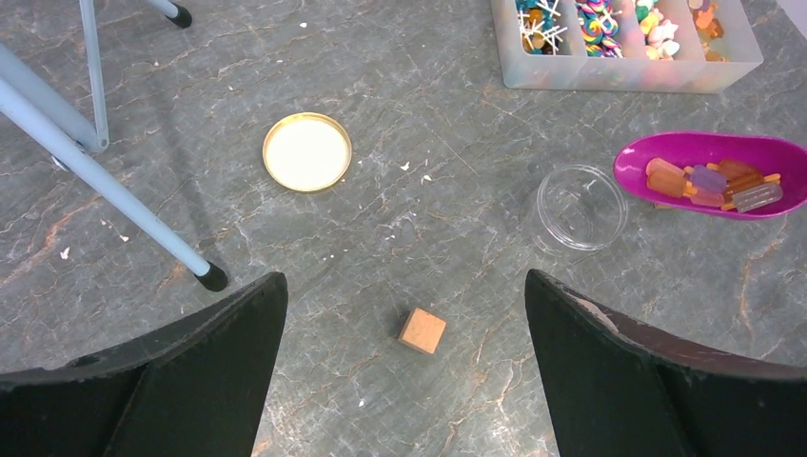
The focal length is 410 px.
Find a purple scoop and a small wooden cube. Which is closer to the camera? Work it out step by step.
Purple scoop: pixel (684, 148), depth ≈ 30.2 cm
Small wooden cube: pixel (424, 327), depth ≈ 34.9 cm
Depths: 30.2 < 34.9
Answer: purple scoop
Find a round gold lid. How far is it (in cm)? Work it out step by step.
Location: (306, 143)
Opposite edges: (263, 152), (351, 152)
Size in the image = 351 - 263 = 88 px
True size ≈ 8.6 cm
Distance from the camera = focal length × true size / size in the image = 410 × 8.6 / 88 = 40.1 cm
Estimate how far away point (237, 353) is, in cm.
10.4
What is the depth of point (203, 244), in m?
0.374
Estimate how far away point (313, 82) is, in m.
0.439
